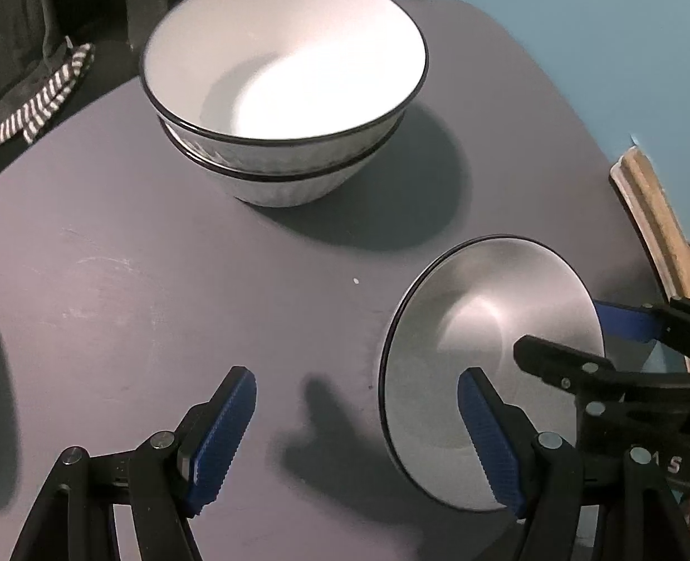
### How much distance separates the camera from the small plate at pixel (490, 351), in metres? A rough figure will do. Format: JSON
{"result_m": 0.18}

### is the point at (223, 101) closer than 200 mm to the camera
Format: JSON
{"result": true}

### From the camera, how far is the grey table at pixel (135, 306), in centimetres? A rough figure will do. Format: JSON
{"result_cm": 16}

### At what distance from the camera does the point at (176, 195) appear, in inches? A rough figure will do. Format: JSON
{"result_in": 7}

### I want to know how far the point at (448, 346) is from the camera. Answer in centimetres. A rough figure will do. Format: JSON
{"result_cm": 18}

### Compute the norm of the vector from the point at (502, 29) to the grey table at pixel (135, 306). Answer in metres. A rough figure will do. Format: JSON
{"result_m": 0.40}

